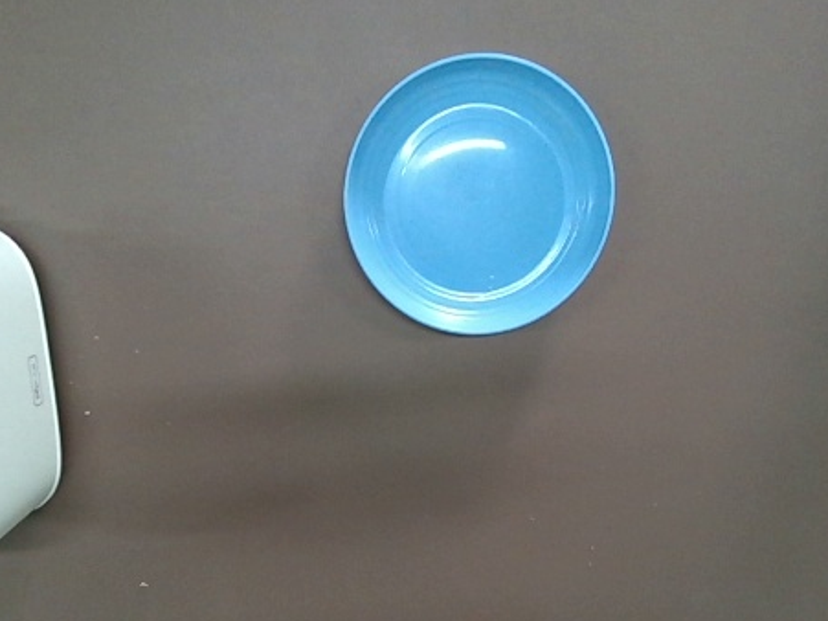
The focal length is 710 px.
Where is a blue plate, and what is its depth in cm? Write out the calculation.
Position in the image: (480, 190)
Edges: (480, 54), (480, 333)
Apparent span = 333 - 54 = 279 px
Real span ≈ 19.8 cm
Depth = focal length × real span / apparent span = 710 × 19.8 / 279 = 50.4 cm
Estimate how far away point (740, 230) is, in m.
0.56
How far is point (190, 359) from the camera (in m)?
0.57
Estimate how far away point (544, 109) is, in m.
0.52
